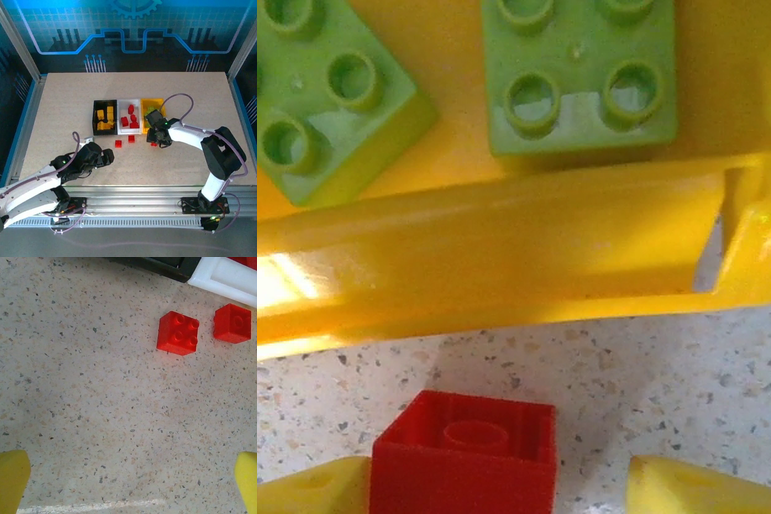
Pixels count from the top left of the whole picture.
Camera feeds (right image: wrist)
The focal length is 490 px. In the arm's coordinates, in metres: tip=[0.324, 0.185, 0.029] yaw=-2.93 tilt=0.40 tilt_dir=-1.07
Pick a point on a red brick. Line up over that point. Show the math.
Red brick: pixel (461, 507)
Where the gripper would land: (501, 481)
Error right in the picture: about -0.005 m
Error up in the picture: about 0.002 m
Picture right, in the arm's axes = (cos(yaw), sin(yaw)) = (cos(-2.93), sin(-2.93)) = (-0.978, -0.210)
Picture up, in the arm's axes = (-sin(yaw), cos(yaw)) = (0.210, -0.978)
Move = error right * picture right + error up * picture up = -0.005 * (-0.978, -0.210) + 0.002 * (0.210, -0.978) = (0.005, -0.001) m
Target = tip + move = (0.324, 0.185) + (0.005, -0.001) = (0.329, 0.184) m
Length of the move = sqrt(0.005^2 + (-0.001)^2) = 0.005 m
Lined up before the move (within 0.02 m)? 0.005 < 0.02, so yes
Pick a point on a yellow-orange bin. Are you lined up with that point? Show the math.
Yellow-orange bin: pixel (467, 247)
Where the gripper would land: (501, 481)
Error right in the picture: about -0.002 m
Error up in the picture: about 0.044 m
Picture right, in the arm's axes = (cos(yaw), sin(yaw)) = (cos(-2.93), sin(-2.93)) = (-0.978, -0.210)
Picture up, in the arm's axes = (-sin(yaw), cos(yaw)) = (0.210, -0.978)
Move = error right * picture right + error up * picture up = -0.002 * (-0.978, -0.210) + 0.044 * (0.210, -0.978) = (0.011, -0.043) m
Target = tip + move = (0.324, 0.185) + (0.011, -0.043) = (0.335, 0.142) m
Length of the move = sqrt(0.011^2 + (-0.043)^2) = 0.044 m
Lined up (within 0.02 m)? 0.044 >= 0.02, so no
